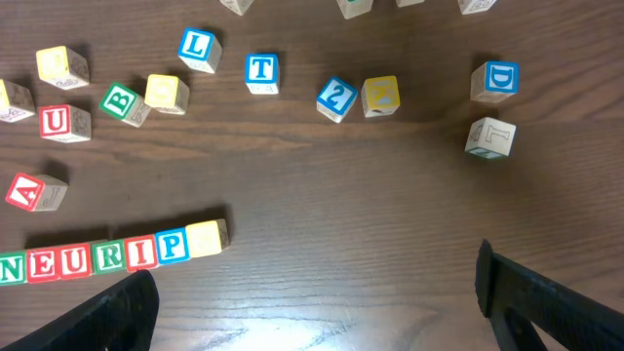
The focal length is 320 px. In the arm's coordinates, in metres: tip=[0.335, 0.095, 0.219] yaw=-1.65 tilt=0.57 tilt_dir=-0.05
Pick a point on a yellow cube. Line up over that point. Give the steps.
Yellow cube: pixel (207, 233)
Where the gripper would land: (314, 239)
Error right in the picture ~ -0.100 m
Error up in the picture ~ 0.007 m
Picture right, in the arm's axes = (cos(yaw), sin(yaw)) = (cos(-1.65), sin(-1.65)) = (-0.079, -0.997)
Picture up, in the arm's axes = (-sin(yaw), cos(yaw)) = (0.997, -0.079)
Move = error right * picture right + error up * picture up = -0.100 * (-0.079, -0.997) + 0.007 * (0.997, -0.079) = (0.015, 0.099) m
New position = tip + move = (0.335, 0.095) + (0.015, 0.099) = (0.350, 0.194) m
Length of the move = sqrt(0.015**2 + 0.099**2) = 0.100 m
Lined up already (within 0.02 m)? 0.100 >= 0.02, so no
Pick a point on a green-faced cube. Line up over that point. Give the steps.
Green-faced cube: pixel (122, 103)
Where the gripper would land: (314, 239)
Error right in the picture ~ -0.187 m
Error up in the picture ~ 0.130 m
Picture right, in the arm's axes = (cos(yaw), sin(yaw)) = (cos(-1.65), sin(-1.65)) = (-0.079, -0.997)
Picture up, in the arm's axes = (-sin(yaw), cos(yaw)) = (0.997, -0.079)
Move = error right * picture right + error up * picture up = -0.187 * (-0.079, -0.997) + 0.130 * (0.997, -0.079) = (0.144, 0.176) m
New position = tip + move = (0.335, 0.095) + (0.144, 0.176) = (0.479, 0.271) m
Length of the move = sqrt(0.144**2 + 0.176**2) = 0.227 m
Lined up already (within 0.02 m)? 0.227 >= 0.02, so no
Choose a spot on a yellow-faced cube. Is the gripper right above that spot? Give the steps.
Yellow-faced cube: pixel (380, 89)
Where the gripper would land: (314, 239)
Error right in the picture ~ 0.063 m
Error up in the picture ~ 0.144 m
Picture right, in the arm's axes = (cos(yaw), sin(yaw)) = (cos(-1.65), sin(-1.65)) = (-0.079, -0.997)
Picture up, in the arm's axes = (-sin(yaw), cos(yaw)) = (0.997, -0.079)
Move = error right * picture right + error up * picture up = 0.063 * (-0.079, -0.997) + 0.144 * (0.997, -0.079) = (0.139, -0.074) m
New position = tip + move = (0.335, 0.095) + (0.139, -0.074) = (0.474, 0.021) m
Length of the move = sqrt(0.139**2 + (-0.074)**2) = 0.157 m
Lined up (within 0.02 m)? 0.157 >= 0.02, so no
